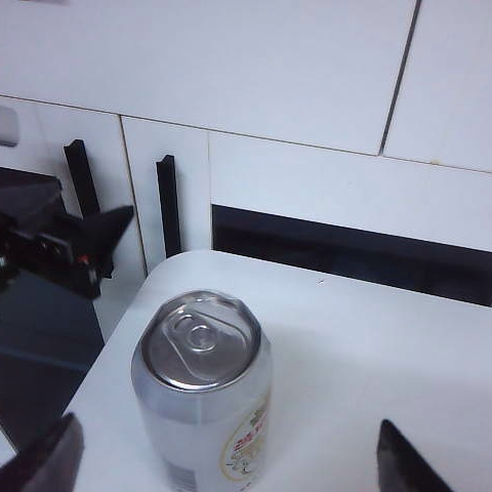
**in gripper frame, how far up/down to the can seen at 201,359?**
0.062 meters down

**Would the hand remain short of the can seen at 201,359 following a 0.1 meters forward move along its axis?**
Nope

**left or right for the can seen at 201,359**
Left

